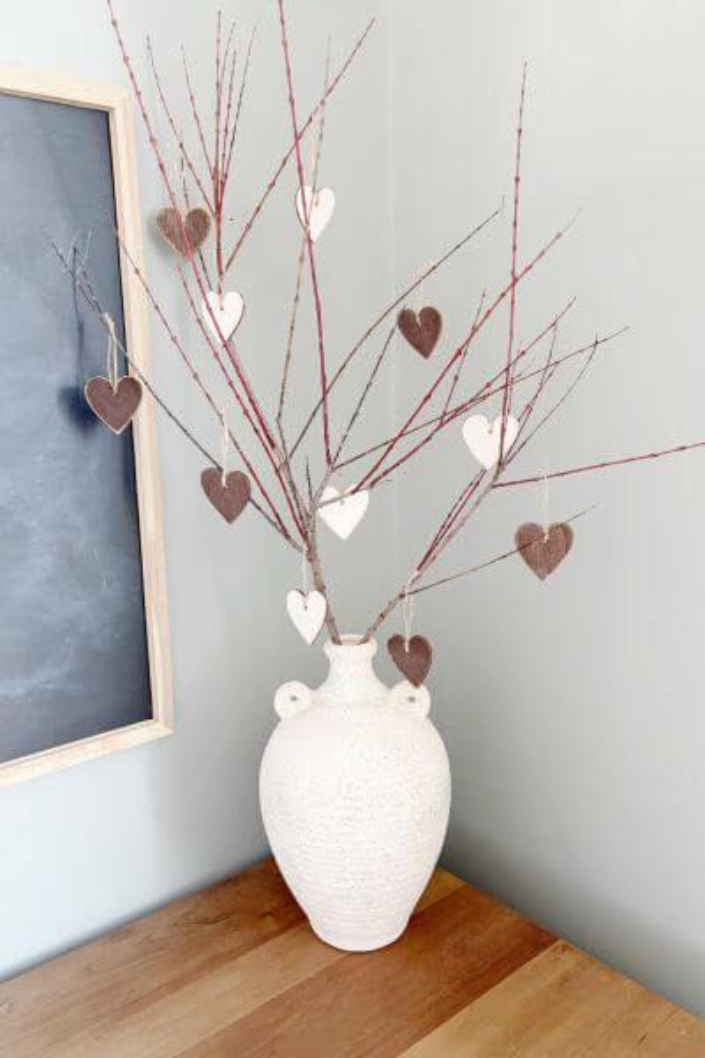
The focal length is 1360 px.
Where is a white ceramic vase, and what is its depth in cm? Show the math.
Location: (355, 799)
Edge pixels: (348, 637), (362, 947)
Apparent span = √((362 − 348)² + (947 − 637)²) = 310 px
Actual span ≈ 29.7 cm
Distance from the camera = focal length × actual span / apparent span = 1360 × 29.7 / 310 = 130.3 cm
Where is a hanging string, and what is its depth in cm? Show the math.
Location: (111, 351)
Edge pixels: (108, 312), (115, 392)
Apparent span = √((115 − 108)² + (392 − 312)²) = 80 px
Actual span ≈ 7.5 cm
Distance from the camera = focal length × actual span / apparent span = 1360 × 7.5 / 80 = 127.5 cm
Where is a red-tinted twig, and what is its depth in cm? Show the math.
Location: (198, 381)
Edge pixels: (117, 233), (289, 540)
Apparent span = √((289 − 117)² + (540 − 233)²) = 352 px
Actual span ≈ 34.9 cm
Distance from the camera = focal length × actual span / apparent span = 1360 × 34.9 / 352 = 134.8 cm
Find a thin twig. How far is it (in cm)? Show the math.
Location: (298, 272)
Edge pixels: (284, 452), (326, 50)
Apparent span = √((326 − 284)² + (452 − 50)²) = 404 px
Actual span ≈ 38.5 cm
Distance from the camera = focal length × actual span / apparent span = 1360 × 38.5 / 404 = 129.6 cm
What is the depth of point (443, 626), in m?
1.587
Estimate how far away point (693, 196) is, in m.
1.275
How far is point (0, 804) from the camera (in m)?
1.332
